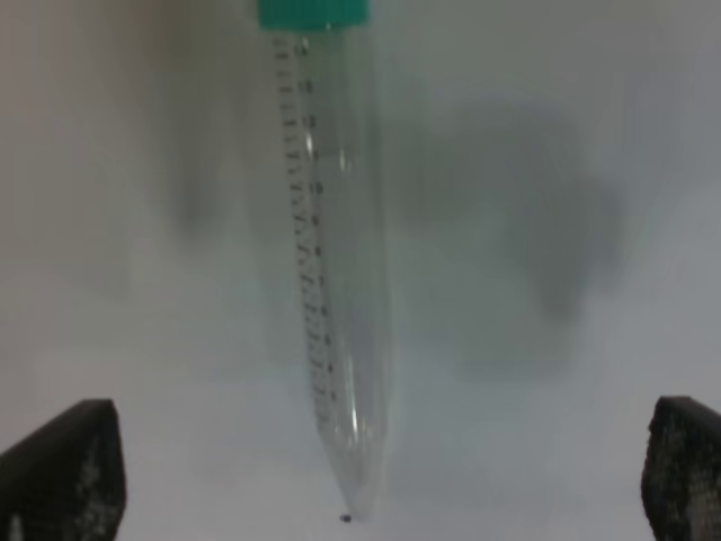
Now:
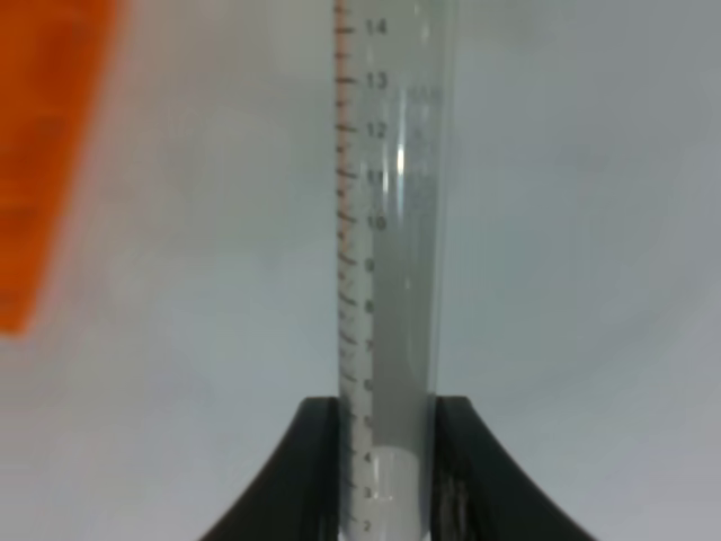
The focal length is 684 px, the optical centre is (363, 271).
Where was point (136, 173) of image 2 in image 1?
out of view
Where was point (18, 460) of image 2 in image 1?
out of view
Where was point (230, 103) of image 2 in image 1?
out of view
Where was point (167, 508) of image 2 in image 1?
out of view
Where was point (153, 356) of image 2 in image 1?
out of view
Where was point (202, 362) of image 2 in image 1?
out of view
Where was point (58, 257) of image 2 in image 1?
out of view
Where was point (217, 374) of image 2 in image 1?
out of view
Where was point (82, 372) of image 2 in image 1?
out of view
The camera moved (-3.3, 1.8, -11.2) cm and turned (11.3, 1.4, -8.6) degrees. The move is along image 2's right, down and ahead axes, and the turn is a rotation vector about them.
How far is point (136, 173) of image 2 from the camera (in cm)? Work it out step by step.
Match in image 1: out of view, so can't triangulate
Depth by eye ≈ 20.4 cm
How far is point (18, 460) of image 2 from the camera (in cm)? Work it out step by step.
Match in image 1: out of view, so can't triangulate
Depth by eye ≈ 21.2 cm
